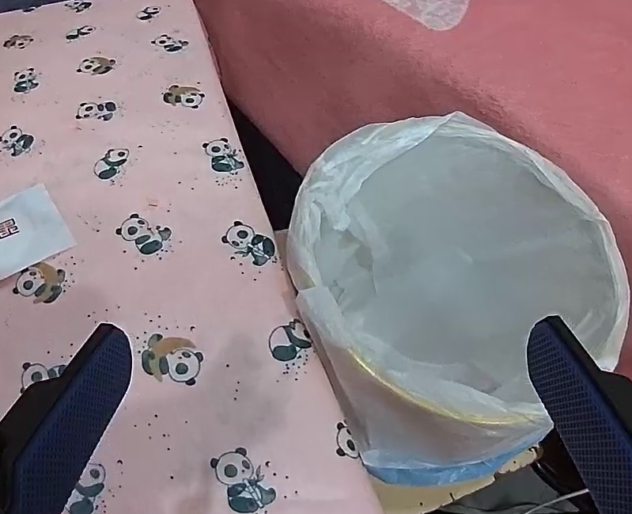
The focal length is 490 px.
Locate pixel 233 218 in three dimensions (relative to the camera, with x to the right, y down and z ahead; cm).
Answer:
(-5.4, -2.5, 31.8)

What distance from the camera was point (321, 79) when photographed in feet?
1.621

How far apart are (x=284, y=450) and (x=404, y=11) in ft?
1.301

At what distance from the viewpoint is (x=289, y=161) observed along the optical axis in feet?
1.971

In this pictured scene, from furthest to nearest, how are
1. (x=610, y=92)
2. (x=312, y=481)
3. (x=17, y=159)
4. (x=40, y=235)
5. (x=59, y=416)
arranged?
(x=610, y=92) → (x=17, y=159) → (x=40, y=235) → (x=312, y=481) → (x=59, y=416)

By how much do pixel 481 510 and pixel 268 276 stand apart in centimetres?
85.1

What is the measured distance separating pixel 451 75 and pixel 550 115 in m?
0.095

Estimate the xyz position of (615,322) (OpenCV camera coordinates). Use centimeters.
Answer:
(20.4, 5.1, 29.0)

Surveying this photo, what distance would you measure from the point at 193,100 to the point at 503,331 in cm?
35.8

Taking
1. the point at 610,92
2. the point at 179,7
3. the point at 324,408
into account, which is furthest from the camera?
the point at 179,7

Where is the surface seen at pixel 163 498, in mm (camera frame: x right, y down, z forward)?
(-76, 123, 218)

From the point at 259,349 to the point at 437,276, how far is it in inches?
10.93

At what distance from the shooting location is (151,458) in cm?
22.8

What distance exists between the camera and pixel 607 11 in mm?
524

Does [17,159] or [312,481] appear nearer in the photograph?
[312,481]

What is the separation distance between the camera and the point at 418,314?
51.7cm

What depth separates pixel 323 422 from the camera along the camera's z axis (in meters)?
0.252

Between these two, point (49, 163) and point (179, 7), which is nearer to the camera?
point (49, 163)

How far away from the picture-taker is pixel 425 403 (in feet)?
0.816

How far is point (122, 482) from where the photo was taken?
0.219 m

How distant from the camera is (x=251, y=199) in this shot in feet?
1.086

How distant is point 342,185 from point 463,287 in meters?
0.219

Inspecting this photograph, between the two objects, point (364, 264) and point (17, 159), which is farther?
point (364, 264)
